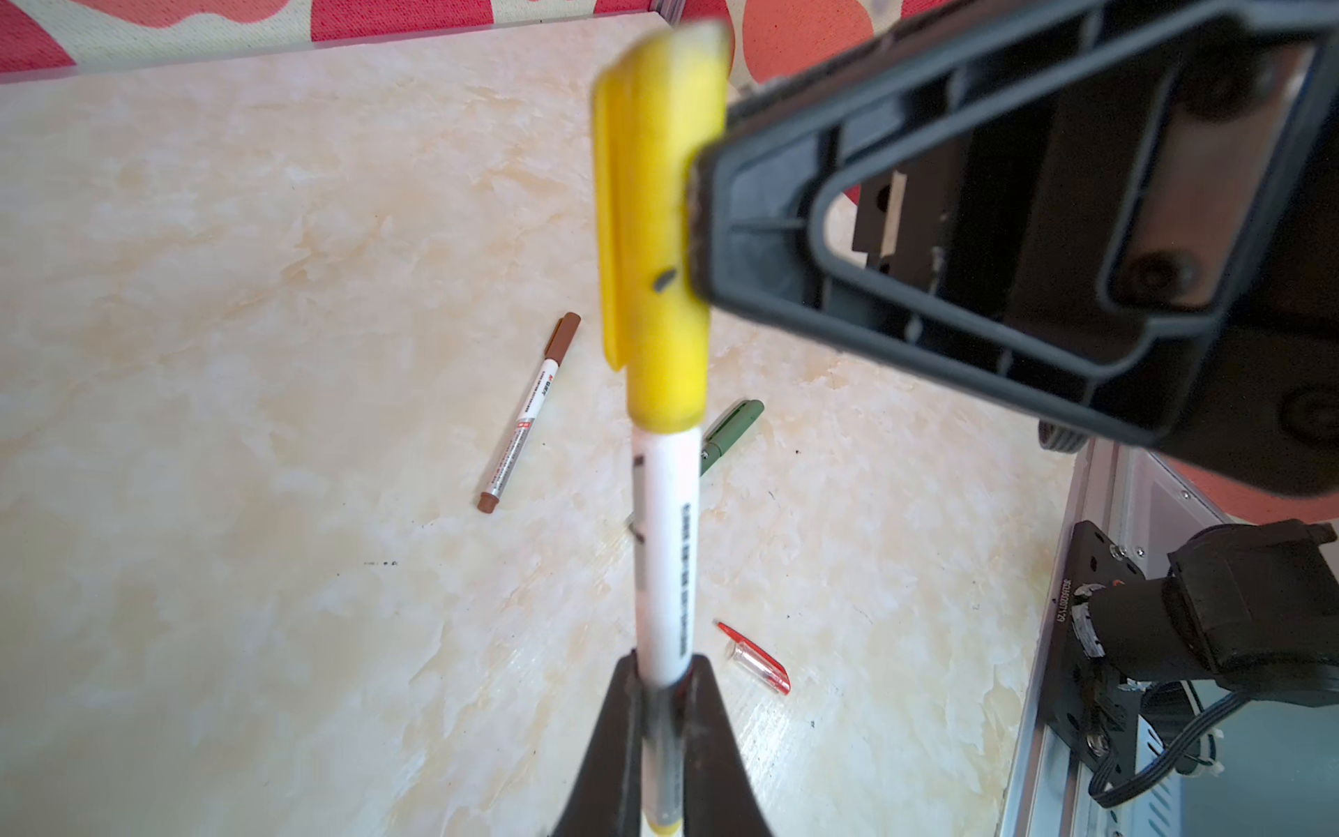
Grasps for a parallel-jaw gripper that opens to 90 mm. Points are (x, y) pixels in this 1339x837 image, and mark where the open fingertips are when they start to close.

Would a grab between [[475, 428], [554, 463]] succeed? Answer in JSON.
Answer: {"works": true}

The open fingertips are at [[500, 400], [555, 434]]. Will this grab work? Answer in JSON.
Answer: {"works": true}

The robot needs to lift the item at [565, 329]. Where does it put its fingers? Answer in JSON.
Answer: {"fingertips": [[511, 372], [573, 403]]}

